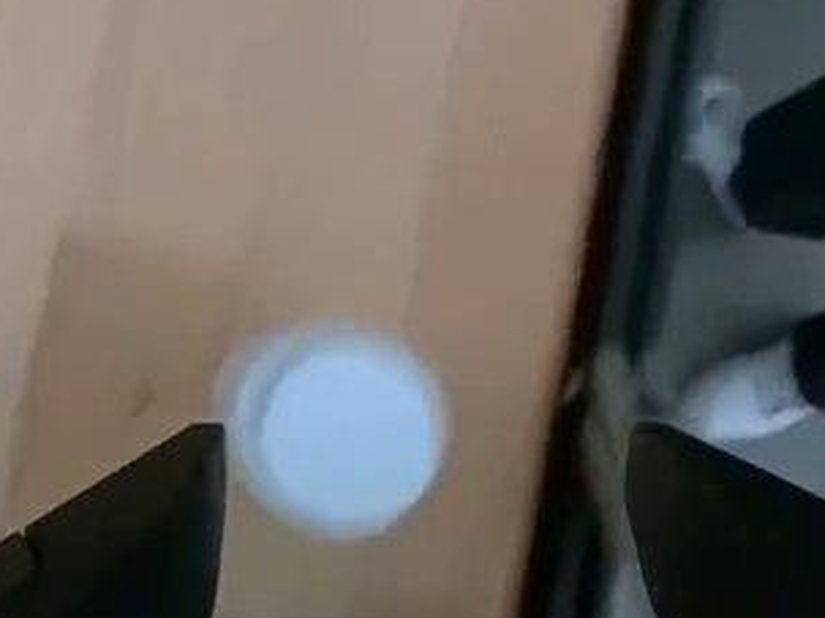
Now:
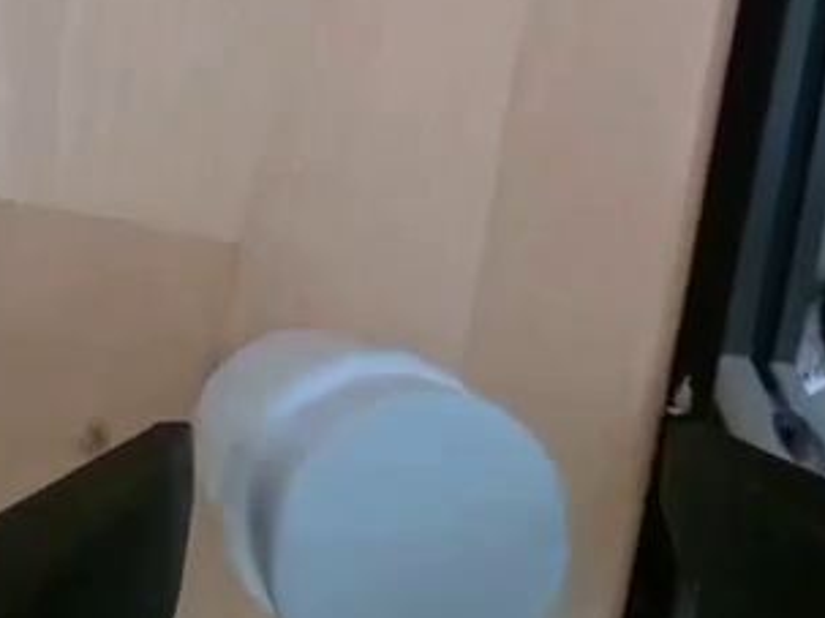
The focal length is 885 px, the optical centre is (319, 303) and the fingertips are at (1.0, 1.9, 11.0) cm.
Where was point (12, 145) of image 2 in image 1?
[90, 196]
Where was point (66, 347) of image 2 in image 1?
[124, 333]
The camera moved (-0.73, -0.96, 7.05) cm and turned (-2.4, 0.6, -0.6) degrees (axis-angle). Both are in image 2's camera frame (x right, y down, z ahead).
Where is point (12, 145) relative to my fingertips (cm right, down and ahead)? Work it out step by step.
Same point in image 1: (90, 196)
Lens distortion: small
With the camera's turn undone = (90, 196) rotated by (2.4, -0.6, 0.6) degrees = (80, 155)
Parallax in x = 80 − 12 = 68 px
Pixels from centre = 80 − 319 = -239 px
Depth = (focal length × move right − pixels from centre × move ahead) / parallax = (885 × (-0.73) − (-239) × 7.05) / 68 = (-646.05 − (-1684.95)) / 68 = 1038.9 / 68 = 15.3 cm
Right of the camera = (x − centre x) × depth / focal length = (12 − 319) × 15.3 / 885 = -5.3 cm
Down from the camera = (y − centre y) × depth / focal length = (145 − 303) × 15.3 / 885 = -2.7 cm
From the fingertips = (right, down, depth) − fingertips = (-5.3, -2.7, 15.3) − (1.0, 1.9, 11.0) = (-6.3, -4.6, 4.3) cm
Between the fingers? no
